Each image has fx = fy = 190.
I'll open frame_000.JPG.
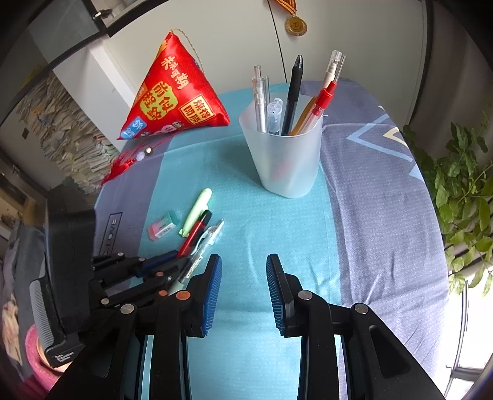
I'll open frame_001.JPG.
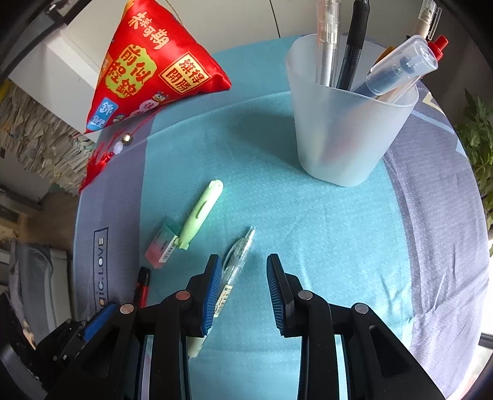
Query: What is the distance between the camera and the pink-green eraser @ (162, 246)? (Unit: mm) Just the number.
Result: 158
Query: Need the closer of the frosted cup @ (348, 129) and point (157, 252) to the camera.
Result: frosted cup @ (348, 129)
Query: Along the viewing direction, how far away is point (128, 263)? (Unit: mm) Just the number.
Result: 177
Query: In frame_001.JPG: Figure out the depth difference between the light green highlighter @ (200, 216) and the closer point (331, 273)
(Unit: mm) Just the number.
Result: 30
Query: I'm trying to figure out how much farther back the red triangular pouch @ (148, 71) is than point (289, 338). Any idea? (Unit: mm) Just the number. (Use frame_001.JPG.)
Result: 34
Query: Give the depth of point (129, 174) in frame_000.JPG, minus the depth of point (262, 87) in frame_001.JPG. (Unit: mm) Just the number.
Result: 130
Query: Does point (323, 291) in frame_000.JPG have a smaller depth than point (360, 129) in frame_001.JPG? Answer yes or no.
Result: No.
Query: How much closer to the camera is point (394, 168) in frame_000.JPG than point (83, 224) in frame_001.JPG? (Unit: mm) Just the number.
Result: 32
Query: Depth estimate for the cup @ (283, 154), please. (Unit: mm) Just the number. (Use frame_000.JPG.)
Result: 151
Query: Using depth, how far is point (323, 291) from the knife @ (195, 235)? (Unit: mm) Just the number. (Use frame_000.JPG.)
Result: 151
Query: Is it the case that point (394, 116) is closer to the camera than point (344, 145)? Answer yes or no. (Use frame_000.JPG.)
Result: No.
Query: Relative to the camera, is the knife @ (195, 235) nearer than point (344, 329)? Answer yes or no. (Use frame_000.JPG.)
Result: No.
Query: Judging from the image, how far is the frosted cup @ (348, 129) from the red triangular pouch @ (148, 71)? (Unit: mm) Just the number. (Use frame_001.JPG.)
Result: 212
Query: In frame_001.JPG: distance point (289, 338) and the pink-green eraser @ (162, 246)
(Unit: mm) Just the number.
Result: 133
